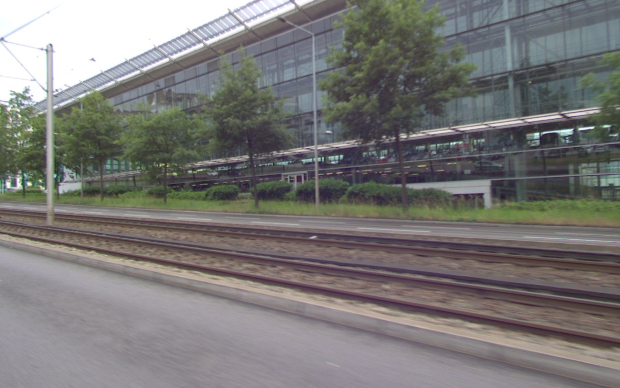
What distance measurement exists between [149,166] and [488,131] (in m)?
27.8

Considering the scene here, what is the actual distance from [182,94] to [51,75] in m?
46.6

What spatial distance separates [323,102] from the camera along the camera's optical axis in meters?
23.8

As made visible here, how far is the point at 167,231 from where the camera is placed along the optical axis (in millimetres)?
15518

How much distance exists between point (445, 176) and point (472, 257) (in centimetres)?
2973

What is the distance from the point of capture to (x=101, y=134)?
1821 inches

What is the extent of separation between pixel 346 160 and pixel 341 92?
4197 centimetres

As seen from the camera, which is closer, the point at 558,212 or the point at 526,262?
the point at 526,262

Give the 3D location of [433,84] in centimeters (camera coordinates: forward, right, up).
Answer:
(2443, 657, 563)

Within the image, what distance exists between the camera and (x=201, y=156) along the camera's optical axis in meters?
42.2

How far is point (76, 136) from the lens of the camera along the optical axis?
152ft

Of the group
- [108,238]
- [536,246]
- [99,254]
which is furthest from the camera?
[108,238]

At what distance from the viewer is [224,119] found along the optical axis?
1207 inches

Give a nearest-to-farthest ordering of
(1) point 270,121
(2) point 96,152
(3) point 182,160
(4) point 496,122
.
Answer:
(1) point 270,121
(4) point 496,122
(3) point 182,160
(2) point 96,152

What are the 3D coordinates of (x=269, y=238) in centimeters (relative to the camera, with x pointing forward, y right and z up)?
(1239, -106, -114)

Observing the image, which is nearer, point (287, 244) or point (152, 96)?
point (287, 244)

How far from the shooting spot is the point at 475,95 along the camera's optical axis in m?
23.2

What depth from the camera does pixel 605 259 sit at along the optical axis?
8544 mm

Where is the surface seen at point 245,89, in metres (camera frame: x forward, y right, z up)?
(32.47, -4.51, 7.11)

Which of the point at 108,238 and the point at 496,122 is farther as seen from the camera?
the point at 496,122

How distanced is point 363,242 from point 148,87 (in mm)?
62443

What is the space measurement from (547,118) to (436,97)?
12.8 m

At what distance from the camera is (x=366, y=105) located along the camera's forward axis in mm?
22714
